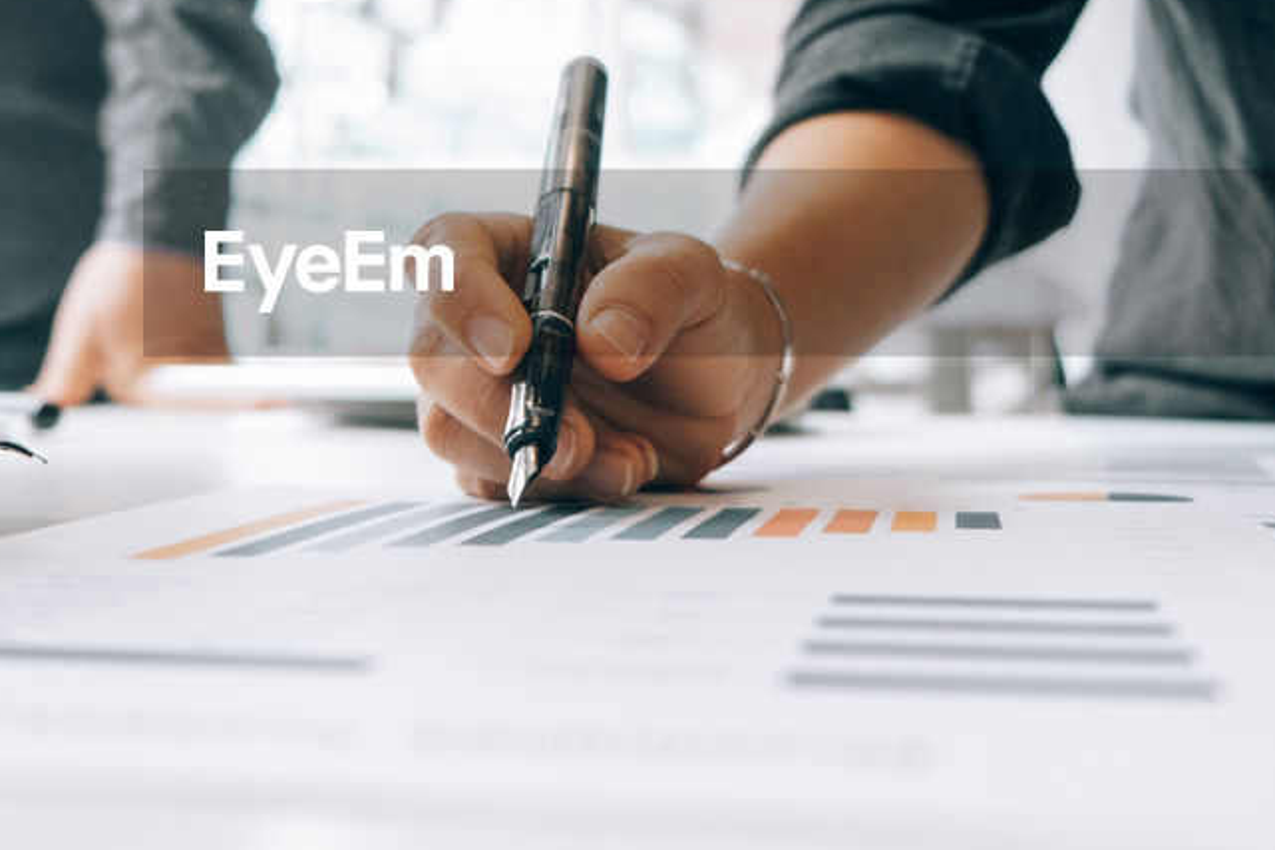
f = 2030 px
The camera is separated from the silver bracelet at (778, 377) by 64.3cm.
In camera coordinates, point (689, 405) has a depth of 57.8cm.
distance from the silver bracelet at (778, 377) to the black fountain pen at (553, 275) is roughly 13.1cm
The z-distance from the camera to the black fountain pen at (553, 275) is 53.9cm.
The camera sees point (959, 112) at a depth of 76.0cm.
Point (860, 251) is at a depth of 72.6cm.
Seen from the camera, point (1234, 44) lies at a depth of 87.1cm.
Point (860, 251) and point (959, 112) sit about 7.6cm from each other.
